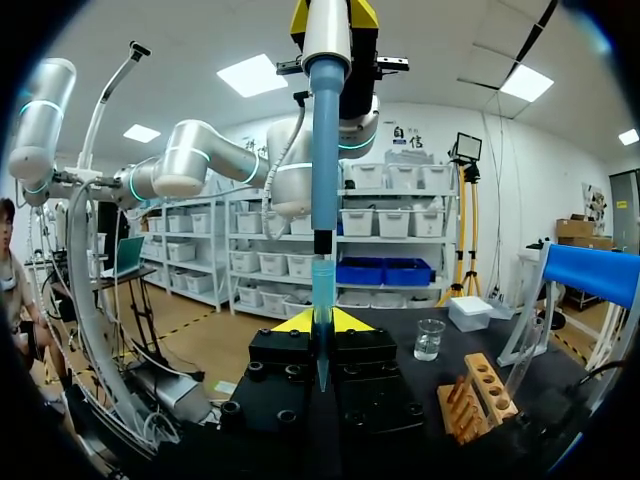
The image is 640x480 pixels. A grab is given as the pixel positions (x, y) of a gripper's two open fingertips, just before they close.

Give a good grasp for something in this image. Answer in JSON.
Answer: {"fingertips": [[411, 335], [447, 338]]}

